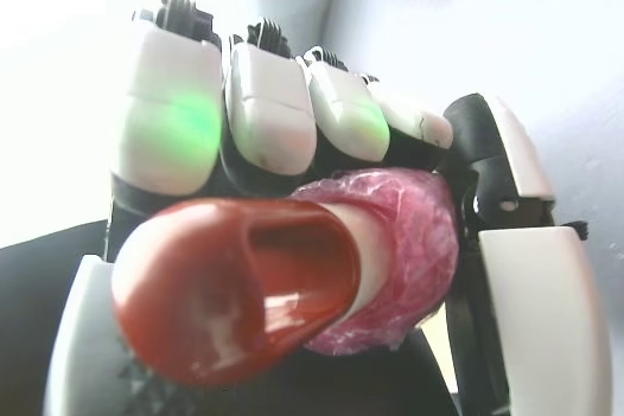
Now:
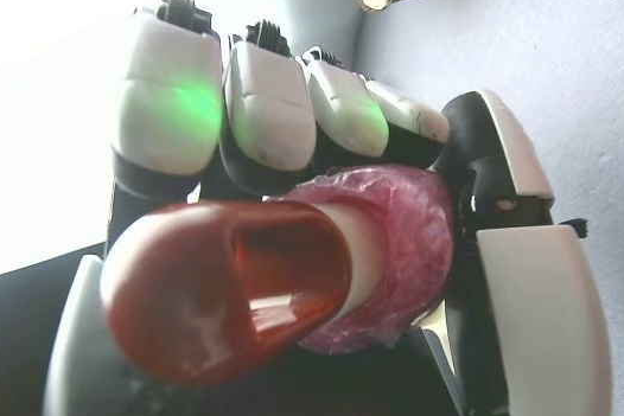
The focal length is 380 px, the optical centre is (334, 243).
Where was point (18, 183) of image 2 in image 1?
out of view
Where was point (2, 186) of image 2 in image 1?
out of view
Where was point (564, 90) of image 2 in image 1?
[552, 89]
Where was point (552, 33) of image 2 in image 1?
[543, 27]
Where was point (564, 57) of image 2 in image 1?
[554, 53]
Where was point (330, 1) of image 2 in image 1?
out of view
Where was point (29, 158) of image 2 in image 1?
out of view
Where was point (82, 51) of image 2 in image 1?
[11, 14]
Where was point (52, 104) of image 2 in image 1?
out of view
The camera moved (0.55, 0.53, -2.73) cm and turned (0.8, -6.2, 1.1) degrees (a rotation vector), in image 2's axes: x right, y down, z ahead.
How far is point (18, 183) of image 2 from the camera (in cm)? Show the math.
Match in image 1: out of view, so can't triangulate
Depth by eye ≈ 38.5 cm
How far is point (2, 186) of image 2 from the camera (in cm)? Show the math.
Match in image 1: out of view, so can't triangulate
Depth by eye ≈ 38.0 cm
